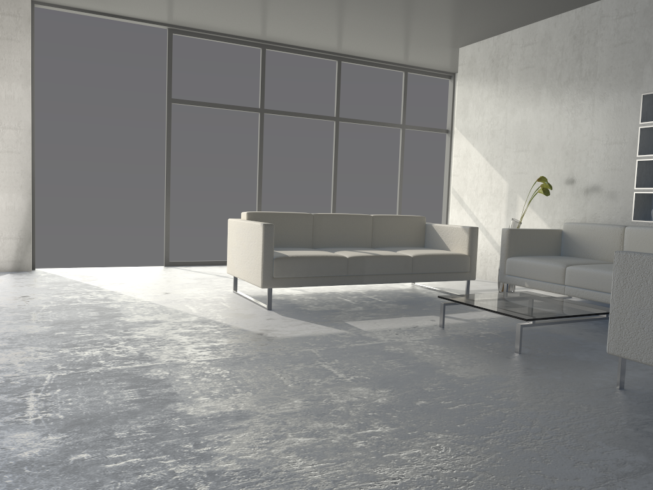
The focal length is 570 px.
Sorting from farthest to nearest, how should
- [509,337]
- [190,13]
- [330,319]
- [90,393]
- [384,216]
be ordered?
1. [190,13]
2. [384,216]
3. [330,319]
4. [509,337]
5. [90,393]

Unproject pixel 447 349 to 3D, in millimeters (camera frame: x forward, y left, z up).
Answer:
(2975, -636, -552)

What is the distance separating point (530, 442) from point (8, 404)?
5.89 feet

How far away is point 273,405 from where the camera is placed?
2.08 metres

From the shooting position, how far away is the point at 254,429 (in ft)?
6.11

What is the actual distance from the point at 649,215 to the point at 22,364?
4.49 m

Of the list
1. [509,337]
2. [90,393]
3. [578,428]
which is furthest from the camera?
[509,337]

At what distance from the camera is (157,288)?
15.1ft

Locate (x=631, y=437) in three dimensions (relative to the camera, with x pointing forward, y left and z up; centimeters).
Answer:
(191, -103, -65)

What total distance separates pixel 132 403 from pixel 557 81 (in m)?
4.60

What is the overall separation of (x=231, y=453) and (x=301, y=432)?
26cm

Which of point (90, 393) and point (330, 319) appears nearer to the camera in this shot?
point (90, 393)

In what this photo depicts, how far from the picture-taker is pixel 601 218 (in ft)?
15.4

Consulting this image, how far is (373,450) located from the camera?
1737 millimetres

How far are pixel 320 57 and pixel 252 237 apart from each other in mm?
3444

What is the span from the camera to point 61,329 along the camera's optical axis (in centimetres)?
311

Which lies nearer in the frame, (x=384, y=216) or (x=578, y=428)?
(x=578, y=428)

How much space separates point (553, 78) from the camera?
5.12m

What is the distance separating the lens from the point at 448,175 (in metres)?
7.56

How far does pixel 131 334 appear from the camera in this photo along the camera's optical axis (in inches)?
121

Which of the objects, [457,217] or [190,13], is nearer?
[190,13]

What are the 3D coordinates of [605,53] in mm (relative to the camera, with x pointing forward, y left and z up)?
(4652, -2295, 1576)

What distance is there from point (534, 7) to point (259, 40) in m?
2.87
